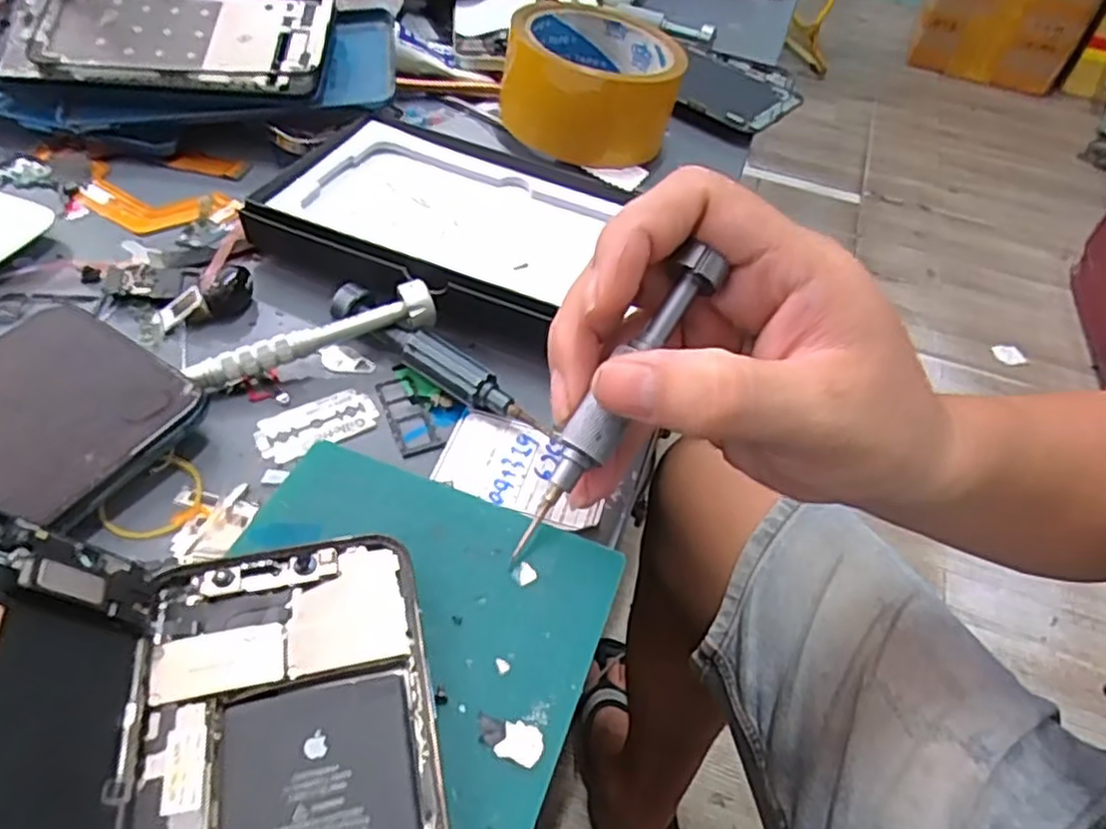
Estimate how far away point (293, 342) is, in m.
0.260
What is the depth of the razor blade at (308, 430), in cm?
26.1
